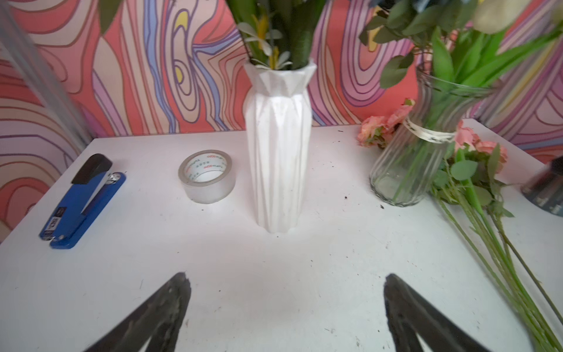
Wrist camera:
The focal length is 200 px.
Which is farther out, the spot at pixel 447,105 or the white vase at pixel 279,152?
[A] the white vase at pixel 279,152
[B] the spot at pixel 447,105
[B] the spot at pixel 447,105

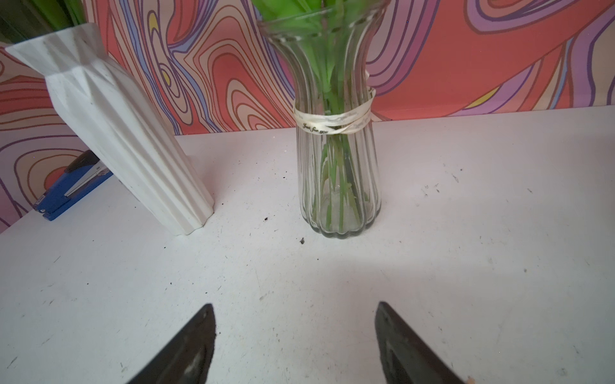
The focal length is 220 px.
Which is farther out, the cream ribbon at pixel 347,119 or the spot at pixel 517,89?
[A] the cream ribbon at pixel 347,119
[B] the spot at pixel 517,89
[B] the spot at pixel 517,89

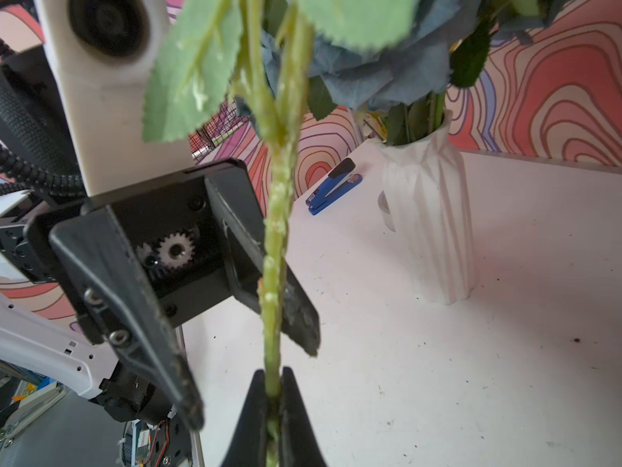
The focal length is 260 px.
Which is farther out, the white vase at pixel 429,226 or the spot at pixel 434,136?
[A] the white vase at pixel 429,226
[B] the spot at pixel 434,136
[A] the white vase at pixel 429,226

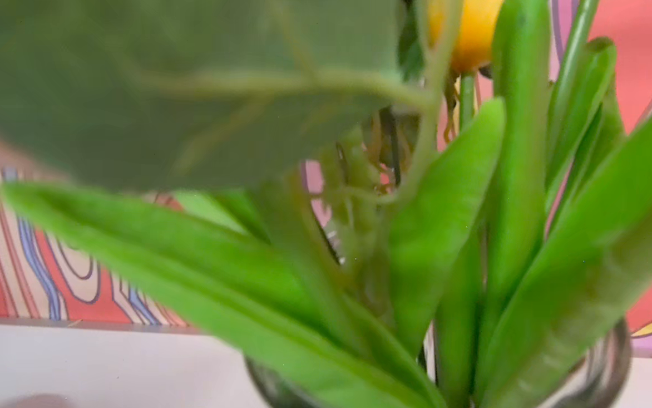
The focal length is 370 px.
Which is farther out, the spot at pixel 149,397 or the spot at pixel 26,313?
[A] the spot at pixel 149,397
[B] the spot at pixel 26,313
[B] the spot at pixel 26,313

